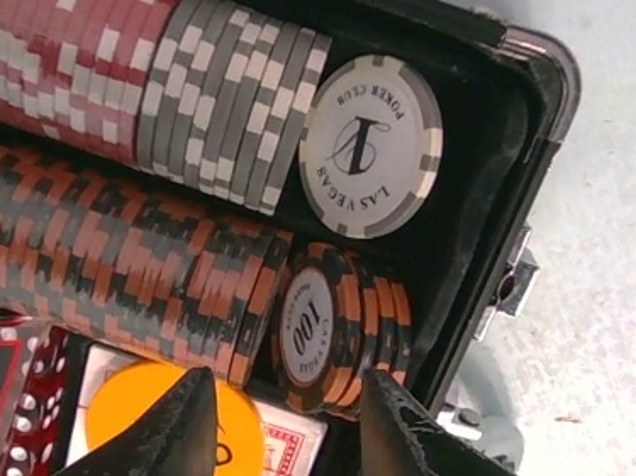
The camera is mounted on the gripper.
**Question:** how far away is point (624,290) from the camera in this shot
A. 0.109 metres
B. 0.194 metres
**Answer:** B.

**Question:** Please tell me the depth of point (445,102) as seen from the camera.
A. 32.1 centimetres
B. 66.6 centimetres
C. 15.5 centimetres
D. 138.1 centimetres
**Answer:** C.

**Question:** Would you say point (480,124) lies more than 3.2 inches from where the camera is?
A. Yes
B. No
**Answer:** A.

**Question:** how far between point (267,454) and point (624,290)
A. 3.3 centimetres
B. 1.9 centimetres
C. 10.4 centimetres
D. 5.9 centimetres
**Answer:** C.

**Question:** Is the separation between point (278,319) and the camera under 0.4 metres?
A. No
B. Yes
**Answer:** B.

